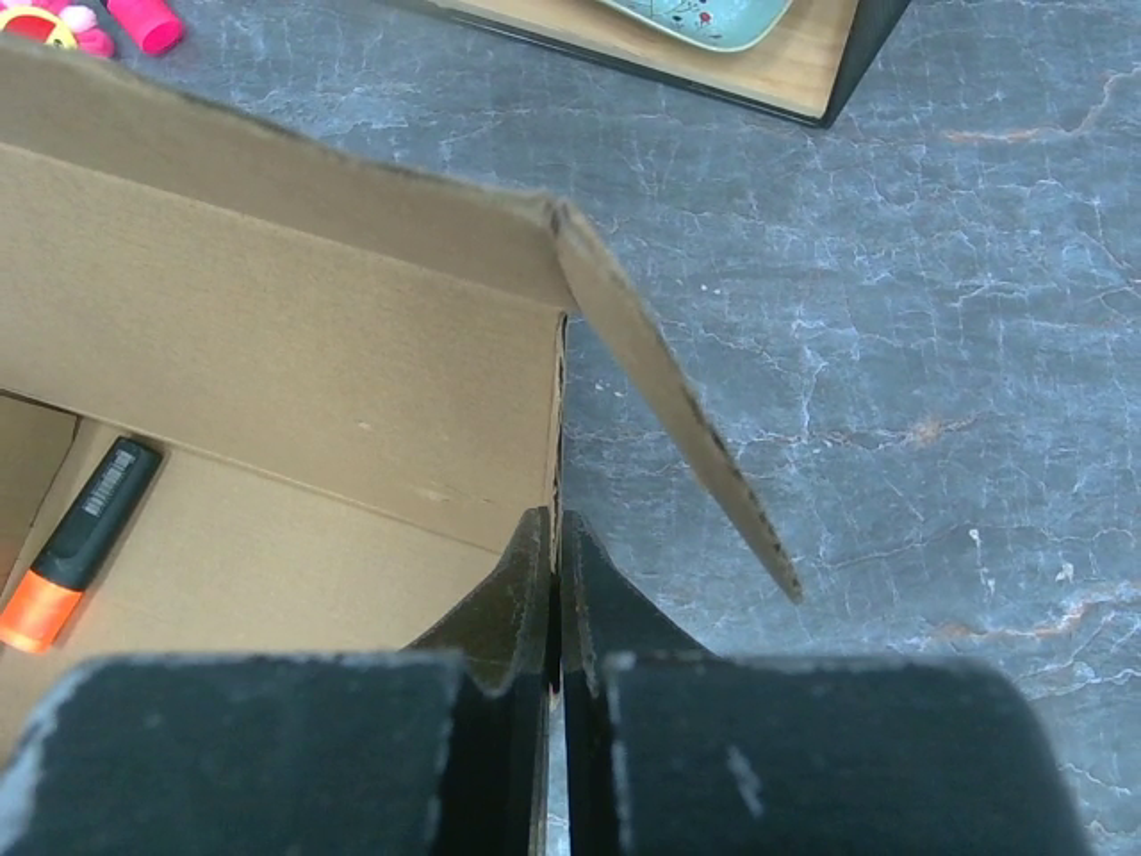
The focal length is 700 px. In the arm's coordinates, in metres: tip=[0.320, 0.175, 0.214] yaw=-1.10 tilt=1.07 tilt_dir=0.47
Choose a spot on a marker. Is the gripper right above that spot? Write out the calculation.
Marker: pixel (45, 598)
Spot straight below the gripper: (562, 553)
Error right in the picture: about -0.242 m
Error up in the picture: about -0.021 m
Picture right, in the arm's axes = (cos(yaw), sin(yaw)) = (cos(-1.10), sin(-1.10)) = (0.454, -0.891)
Picture up, in the arm's axes = (-sin(yaw), cos(yaw)) = (0.891, 0.454)
Move = error right * picture right + error up * picture up = -0.242 * (0.454, -0.891) + (-0.021) * (0.891, 0.454) = (-0.129, 0.206) m
New position = tip + move = (0.320, 0.175) + (-0.129, 0.206) = (0.191, 0.381) m
Distance to move = sqrt((-0.129)^2 + 0.206^2) = 0.243 m
Lined up (within 0.02 m)? 0.243 >= 0.02, so no
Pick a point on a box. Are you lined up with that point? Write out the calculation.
Box: pixel (803, 72)
Spot straight below the gripper: (562, 553)
Error right in the picture: about 0.131 m
Error up in the picture: about 0.252 m
Picture right, in the arm's axes = (cos(yaw), sin(yaw)) = (cos(-1.10), sin(-1.10)) = (0.454, -0.891)
Picture up, in the arm's axes = (-sin(yaw), cos(yaw)) = (0.891, 0.454)
Move = error right * picture right + error up * picture up = 0.131 * (0.454, -0.891) + 0.252 * (0.891, 0.454) = (0.284, -0.002) m
New position = tip + move = (0.320, 0.175) + (0.284, -0.002) = (0.604, 0.173) m
Distance to move = sqrt(0.284^2 + (-0.002)^2) = 0.284 m
Lined up (within 0.02 m)? 0.284 >= 0.02, so no
